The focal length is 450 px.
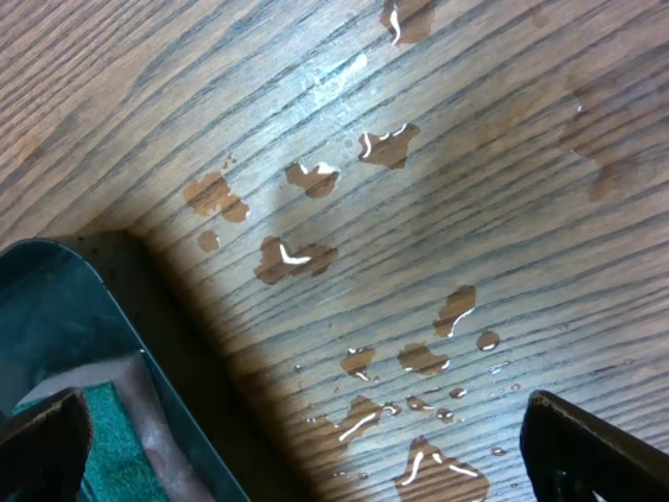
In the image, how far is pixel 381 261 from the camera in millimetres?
177

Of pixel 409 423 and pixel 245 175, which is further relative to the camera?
pixel 409 423

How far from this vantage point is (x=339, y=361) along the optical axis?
19.2 cm

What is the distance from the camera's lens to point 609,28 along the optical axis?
5.79 inches

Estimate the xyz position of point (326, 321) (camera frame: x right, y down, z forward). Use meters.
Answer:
(-0.003, 0.029, 0.187)

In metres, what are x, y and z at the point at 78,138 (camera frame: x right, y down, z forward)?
(-0.106, -0.046, 0.179)

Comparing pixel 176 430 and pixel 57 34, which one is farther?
pixel 176 430

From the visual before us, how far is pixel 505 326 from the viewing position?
0.585ft

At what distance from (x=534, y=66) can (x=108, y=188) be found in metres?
0.17

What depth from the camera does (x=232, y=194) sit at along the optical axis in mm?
178

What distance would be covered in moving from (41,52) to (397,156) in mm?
147

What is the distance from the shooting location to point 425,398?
0.19m

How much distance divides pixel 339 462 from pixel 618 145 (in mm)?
168

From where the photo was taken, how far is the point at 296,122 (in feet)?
0.55

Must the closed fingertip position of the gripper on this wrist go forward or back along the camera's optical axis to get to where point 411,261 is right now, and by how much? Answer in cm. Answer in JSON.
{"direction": "forward", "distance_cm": 8.1}

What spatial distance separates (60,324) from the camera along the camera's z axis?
0.661 ft

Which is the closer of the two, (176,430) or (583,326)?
(583,326)

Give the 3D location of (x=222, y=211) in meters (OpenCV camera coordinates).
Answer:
(-0.045, -0.016, 0.180)

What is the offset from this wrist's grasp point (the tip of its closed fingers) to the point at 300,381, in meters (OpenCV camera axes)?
(-0.008, 0.022, 0.102)

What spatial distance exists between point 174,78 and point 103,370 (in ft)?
0.42

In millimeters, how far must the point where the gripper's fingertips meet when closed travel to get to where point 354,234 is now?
92

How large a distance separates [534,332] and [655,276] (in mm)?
45

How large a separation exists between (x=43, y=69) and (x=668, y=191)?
0.23 meters

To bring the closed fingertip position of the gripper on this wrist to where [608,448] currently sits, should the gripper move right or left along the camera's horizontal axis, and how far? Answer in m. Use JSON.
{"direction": "right", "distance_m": 0.049}

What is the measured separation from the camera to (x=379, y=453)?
202 mm
